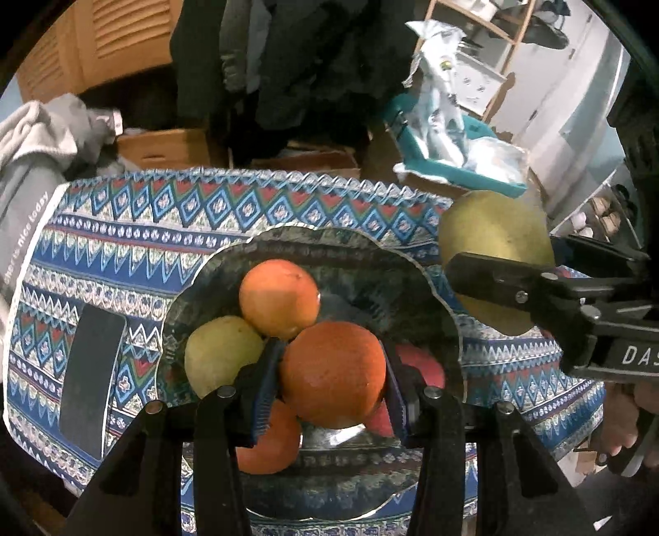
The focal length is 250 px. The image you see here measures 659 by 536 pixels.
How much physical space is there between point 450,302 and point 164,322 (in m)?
0.266

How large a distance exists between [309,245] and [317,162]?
0.514 meters

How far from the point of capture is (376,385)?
88mm

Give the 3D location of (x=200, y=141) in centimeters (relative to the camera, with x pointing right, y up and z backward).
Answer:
(-34.2, 36.6, -54.3)

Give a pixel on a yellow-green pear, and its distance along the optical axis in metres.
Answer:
[220,358], 0.147 metres

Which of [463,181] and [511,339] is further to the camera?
[463,181]

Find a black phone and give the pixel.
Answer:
(90, 379)

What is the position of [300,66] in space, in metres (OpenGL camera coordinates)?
(-0.045, 0.349, -0.308)

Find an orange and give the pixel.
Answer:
(333, 373)

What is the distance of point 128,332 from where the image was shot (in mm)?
194

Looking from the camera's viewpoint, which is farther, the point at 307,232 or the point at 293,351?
the point at 307,232

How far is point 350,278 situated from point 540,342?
12.75 inches

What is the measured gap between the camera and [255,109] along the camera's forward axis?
41.2 cm

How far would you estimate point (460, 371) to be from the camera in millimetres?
172

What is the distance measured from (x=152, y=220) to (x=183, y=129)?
465mm

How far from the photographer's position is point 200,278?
19.0 cm

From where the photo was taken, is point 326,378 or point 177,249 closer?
point 326,378

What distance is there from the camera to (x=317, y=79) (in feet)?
1.337

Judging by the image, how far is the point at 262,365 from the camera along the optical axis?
0.092 metres

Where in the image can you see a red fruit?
(424, 369)

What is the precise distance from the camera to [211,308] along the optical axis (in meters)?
0.199

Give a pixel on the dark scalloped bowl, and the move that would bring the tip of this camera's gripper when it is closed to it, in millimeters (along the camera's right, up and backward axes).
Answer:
(370, 264), offset (39, 47, -95)
